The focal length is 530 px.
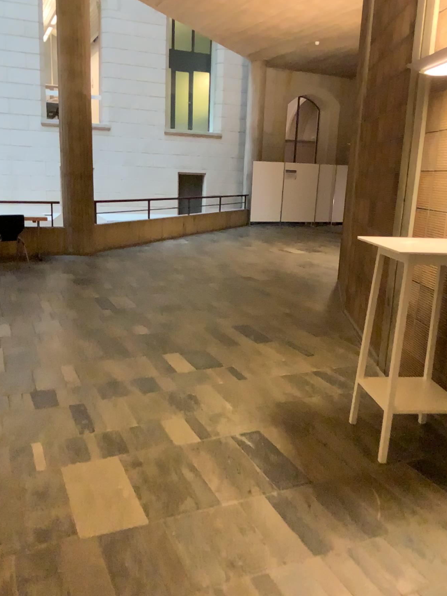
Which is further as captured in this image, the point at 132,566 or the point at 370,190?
the point at 370,190

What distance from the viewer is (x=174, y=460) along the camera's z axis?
284 cm

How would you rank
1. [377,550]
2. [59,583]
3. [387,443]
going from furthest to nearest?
[387,443] → [377,550] → [59,583]

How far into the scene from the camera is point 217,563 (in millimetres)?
2109

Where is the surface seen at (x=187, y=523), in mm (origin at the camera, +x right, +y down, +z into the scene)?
(-159, 993, 2339)

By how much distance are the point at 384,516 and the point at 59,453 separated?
168cm

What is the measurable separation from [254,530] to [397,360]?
3.80ft

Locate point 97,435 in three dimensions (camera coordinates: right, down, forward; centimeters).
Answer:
(-73, 79, 306)

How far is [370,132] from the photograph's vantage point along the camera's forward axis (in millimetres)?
4685

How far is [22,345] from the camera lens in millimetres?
4541

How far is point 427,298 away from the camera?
138 inches

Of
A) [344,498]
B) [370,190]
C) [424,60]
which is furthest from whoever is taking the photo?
[370,190]

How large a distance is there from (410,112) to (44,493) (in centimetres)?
347

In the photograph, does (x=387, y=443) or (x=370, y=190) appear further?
(x=370, y=190)

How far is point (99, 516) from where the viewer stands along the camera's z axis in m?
2.36

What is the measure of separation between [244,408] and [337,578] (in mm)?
1558

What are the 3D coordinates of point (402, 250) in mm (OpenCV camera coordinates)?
(932, -247, 2764)

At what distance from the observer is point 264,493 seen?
2584 mm

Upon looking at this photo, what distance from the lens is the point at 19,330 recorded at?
4.92 metres

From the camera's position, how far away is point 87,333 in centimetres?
494

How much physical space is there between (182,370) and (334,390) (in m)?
1.18

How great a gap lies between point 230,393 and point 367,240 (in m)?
1.49

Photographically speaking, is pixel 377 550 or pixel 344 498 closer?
pixel 377 550
